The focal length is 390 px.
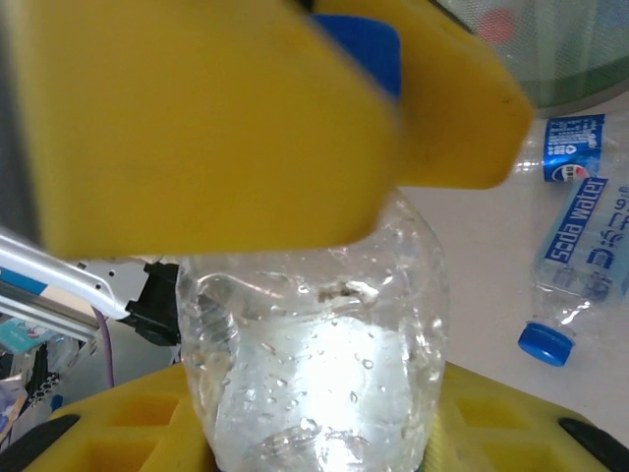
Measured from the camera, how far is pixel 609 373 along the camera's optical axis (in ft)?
0.892

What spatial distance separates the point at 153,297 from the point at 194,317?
15.84 inches

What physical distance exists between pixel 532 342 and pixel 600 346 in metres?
0.056

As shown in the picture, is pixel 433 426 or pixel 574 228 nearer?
pixel 433 426

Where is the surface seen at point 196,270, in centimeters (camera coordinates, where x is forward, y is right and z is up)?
(6.8, -2.1, -0.6)

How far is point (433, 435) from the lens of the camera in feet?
0.204

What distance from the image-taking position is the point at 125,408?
0.221ft

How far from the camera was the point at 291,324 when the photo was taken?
0.202 feet

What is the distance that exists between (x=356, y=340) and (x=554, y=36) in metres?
0.397

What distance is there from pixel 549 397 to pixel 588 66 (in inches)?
11.74

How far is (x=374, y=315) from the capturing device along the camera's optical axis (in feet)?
0.200

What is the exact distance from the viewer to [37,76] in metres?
0.030

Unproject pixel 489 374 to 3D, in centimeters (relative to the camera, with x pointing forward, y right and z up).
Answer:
(31.7, 14.6, -11.4)

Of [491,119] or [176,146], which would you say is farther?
[491,119]

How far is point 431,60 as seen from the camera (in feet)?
0.205

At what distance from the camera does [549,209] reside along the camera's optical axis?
0.360 m

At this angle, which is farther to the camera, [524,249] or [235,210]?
[524,249]
